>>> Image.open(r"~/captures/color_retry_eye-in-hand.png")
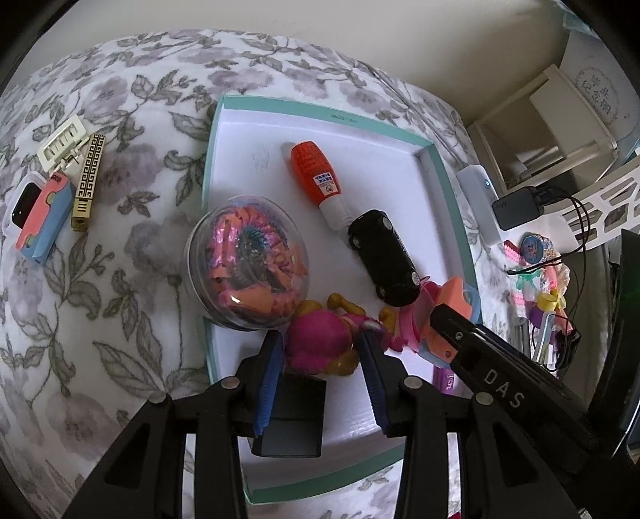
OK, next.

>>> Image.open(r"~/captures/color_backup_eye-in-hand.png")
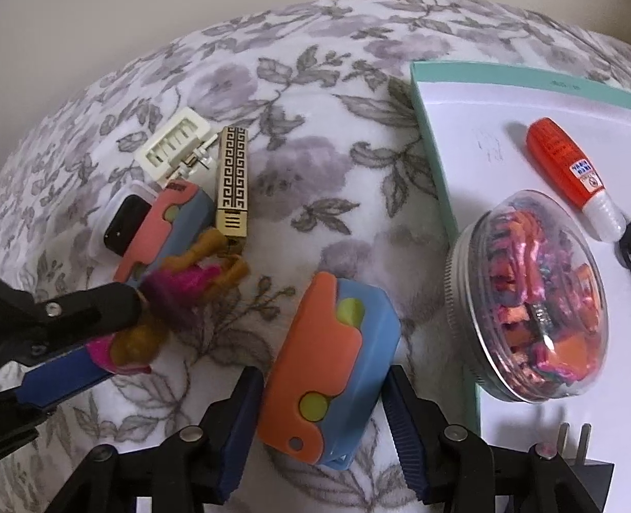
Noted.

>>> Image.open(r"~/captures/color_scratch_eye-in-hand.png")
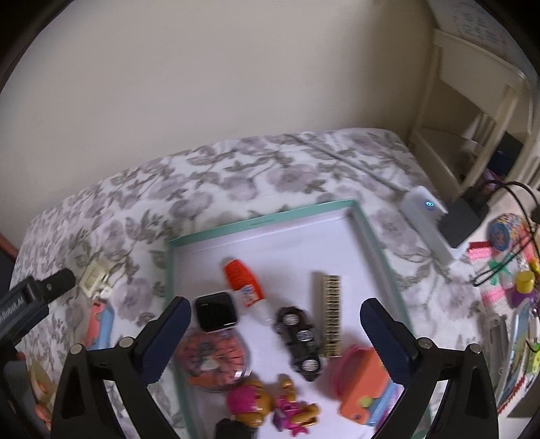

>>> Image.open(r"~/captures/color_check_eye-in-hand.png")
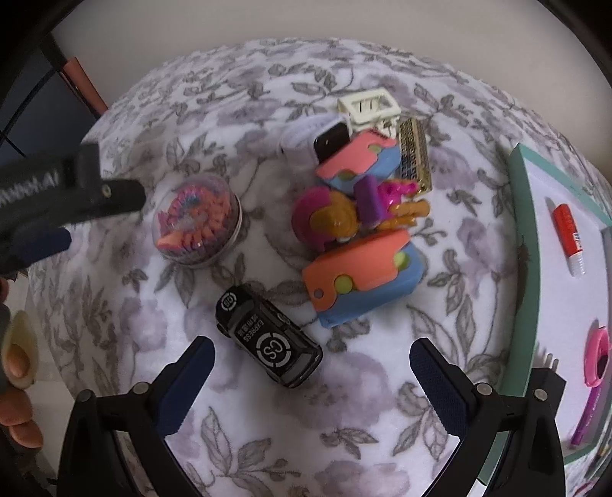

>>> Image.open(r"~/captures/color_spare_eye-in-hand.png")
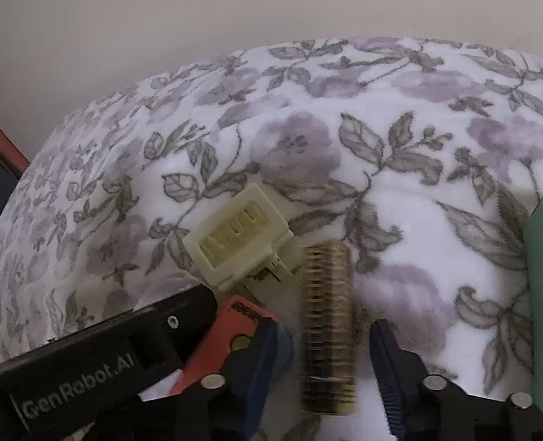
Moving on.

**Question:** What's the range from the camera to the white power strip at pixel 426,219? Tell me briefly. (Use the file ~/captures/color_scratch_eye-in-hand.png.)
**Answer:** 216mm or so.

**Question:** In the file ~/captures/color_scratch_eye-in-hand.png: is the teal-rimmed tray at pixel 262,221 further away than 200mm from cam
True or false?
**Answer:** True

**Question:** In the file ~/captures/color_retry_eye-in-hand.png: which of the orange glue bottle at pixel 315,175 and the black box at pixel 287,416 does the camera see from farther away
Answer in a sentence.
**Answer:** The orange glue bottle is further.

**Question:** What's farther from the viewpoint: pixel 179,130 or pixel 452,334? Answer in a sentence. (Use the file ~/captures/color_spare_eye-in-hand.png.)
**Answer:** Pixel 179,130 lies farther out.

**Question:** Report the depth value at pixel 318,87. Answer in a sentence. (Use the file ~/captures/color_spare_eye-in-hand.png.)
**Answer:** Pixel 318,87 sits about 241mm away.

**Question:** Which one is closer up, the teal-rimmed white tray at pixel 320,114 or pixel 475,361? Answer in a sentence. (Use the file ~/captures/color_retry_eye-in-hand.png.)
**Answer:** Pixel 475,361 is closer.

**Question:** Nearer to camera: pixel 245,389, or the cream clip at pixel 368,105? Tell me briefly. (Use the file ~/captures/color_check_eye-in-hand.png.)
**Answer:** Looks like pixel 245,389.

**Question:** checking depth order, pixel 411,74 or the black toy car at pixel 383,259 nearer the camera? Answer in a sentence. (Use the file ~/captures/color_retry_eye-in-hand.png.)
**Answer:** Pretty sure it's the black toy car at pixel 383,259.

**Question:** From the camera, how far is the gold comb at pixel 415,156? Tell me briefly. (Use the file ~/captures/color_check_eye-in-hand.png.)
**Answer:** Somewhere near 151mm.

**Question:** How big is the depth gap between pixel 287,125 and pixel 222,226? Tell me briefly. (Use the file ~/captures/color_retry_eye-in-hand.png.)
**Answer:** Roughly 85mm farther from the camera.

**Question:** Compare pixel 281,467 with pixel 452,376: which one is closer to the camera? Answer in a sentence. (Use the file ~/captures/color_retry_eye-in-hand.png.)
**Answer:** Pixel 281,467 sits closer.

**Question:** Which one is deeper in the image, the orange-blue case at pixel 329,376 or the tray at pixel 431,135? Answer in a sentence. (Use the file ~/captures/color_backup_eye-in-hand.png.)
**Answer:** The tray is farther.

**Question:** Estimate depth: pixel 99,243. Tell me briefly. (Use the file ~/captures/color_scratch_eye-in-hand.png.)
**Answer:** Close to 273mm.

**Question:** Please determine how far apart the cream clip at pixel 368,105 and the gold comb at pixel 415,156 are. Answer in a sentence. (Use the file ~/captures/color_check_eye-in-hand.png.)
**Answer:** The distance is about 68mm.

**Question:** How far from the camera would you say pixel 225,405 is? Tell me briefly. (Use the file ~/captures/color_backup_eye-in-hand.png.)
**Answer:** Close to 89mm.

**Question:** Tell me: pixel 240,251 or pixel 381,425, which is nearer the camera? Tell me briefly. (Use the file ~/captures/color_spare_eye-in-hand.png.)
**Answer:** Pixel 381,425, by the look of it.

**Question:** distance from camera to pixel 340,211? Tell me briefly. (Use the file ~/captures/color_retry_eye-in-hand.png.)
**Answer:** Depth: 175mm.

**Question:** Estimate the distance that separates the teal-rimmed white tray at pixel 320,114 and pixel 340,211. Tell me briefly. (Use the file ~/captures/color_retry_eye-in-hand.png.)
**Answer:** roughly 102mm

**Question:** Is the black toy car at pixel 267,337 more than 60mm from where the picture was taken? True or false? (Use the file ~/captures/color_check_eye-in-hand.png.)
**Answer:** True

